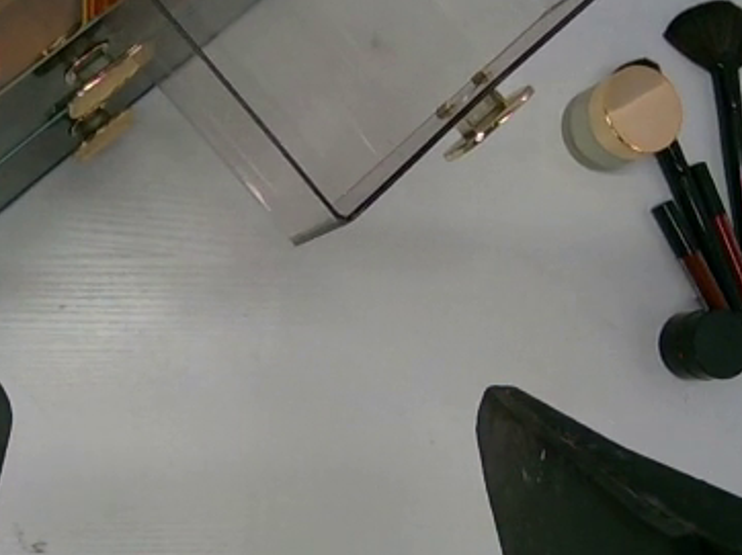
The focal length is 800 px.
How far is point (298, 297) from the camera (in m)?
0.47
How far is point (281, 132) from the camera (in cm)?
48.2
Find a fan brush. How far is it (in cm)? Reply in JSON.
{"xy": [722, 48], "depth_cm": 55.1}
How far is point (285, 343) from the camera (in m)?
0.47
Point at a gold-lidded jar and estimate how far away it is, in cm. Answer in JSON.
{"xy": [626, 115], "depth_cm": 48.3}
